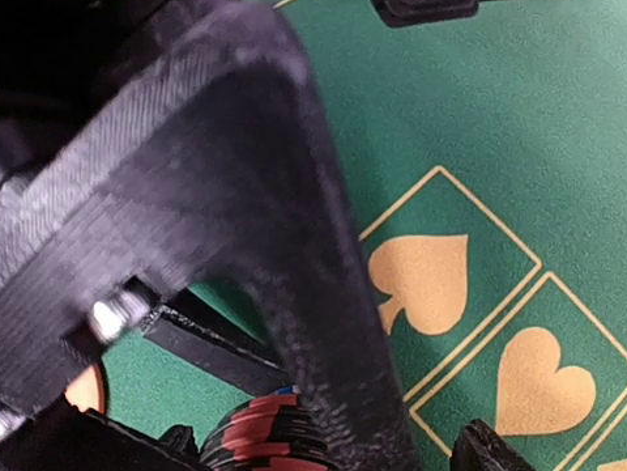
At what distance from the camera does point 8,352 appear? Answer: 1.2 inches
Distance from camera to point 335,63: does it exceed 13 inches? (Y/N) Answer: N
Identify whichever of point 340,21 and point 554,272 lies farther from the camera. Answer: point 340,21
